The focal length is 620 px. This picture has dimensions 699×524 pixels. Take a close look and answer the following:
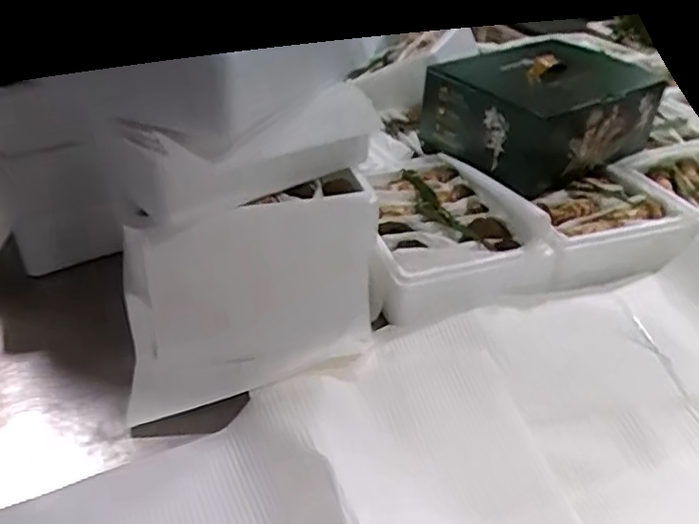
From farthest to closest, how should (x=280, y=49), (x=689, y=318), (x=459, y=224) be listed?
(x=459, y=224)
(x=689, y=318)
(x=280, y=49)

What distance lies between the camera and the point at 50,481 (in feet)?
2.04

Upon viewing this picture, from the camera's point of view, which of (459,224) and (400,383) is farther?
(459,224)

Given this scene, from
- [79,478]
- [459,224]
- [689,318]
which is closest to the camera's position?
[79,478]

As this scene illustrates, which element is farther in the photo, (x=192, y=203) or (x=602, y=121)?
(x=602, y=121)

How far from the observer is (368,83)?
1122 millimetres

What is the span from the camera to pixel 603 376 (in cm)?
67.0

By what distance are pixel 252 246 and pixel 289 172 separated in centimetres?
9.3

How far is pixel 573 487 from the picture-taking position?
57.3cm

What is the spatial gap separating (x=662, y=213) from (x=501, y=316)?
0.976ft

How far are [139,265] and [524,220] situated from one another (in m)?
0.49

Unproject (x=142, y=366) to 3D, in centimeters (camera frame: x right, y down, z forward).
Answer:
(-25.5, 12.8, 76.2)

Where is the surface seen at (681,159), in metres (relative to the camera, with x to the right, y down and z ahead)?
(0.525, -0.162, 0.979)

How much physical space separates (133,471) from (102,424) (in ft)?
0.26

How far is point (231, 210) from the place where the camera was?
69.9 cm

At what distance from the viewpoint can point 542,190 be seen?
883mm

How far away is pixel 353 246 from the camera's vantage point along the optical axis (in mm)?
736

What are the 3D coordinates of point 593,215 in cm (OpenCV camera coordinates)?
(34.0, -6.4, 86.1)

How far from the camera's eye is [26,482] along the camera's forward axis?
622mm

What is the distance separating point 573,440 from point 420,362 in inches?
6.98

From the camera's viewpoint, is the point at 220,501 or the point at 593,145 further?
the point at 593,145

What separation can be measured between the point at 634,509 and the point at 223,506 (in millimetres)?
371

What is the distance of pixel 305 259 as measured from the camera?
2.301ft
